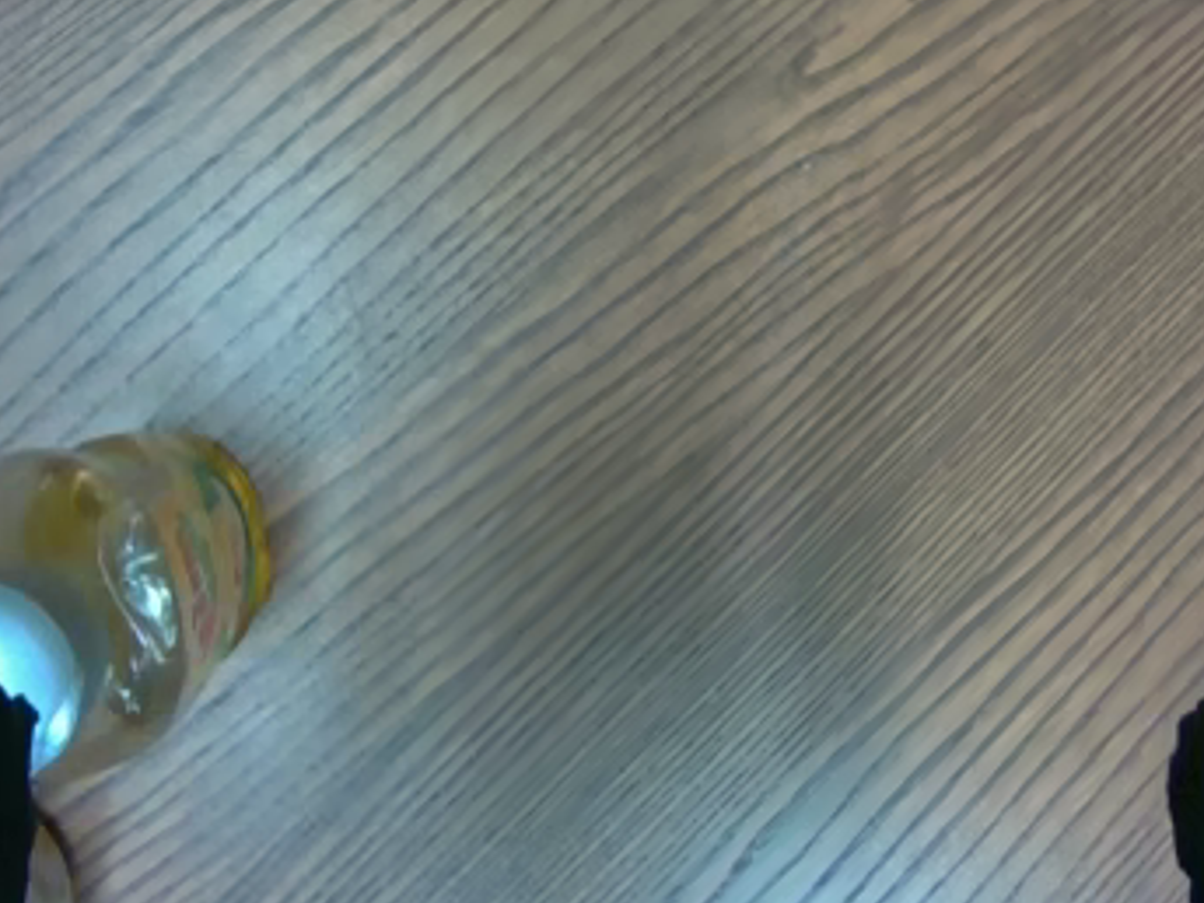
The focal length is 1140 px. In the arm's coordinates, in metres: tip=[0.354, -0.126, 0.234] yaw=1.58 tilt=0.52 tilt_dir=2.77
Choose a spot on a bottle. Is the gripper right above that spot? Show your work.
Bottle: pixel (61, 512)
Where the gripper would land: (461, 493)
Error right in the image ~ -0.081 m
Error up in the image ~ 0.007 m
Image right, in the arm's axes = (cos(yaw), sin(yaw)) = (cos(1.58), sin(1.58)) = (-0.009, 1.000)
Image up, in the arm's axes = (-sin(yaw), cos(yaw)) = (-1.000, -0.009)
Move = error right * image right + error up * image up = -0.081 * (-0.009, 1.000) + 0.007 * (-1.000, -0.009) = (-0.006, -0.081) m
Goal = tip + move = (0.354, -0.126) + (-0.006, -0.081) = (0.348, -0.207) m
Distance to move = sqrt((-0.006)**2 + (-0.081)**2) = 0.081 m
Lined up (within 0.02 m)? 0.081 >= 0.02, so no
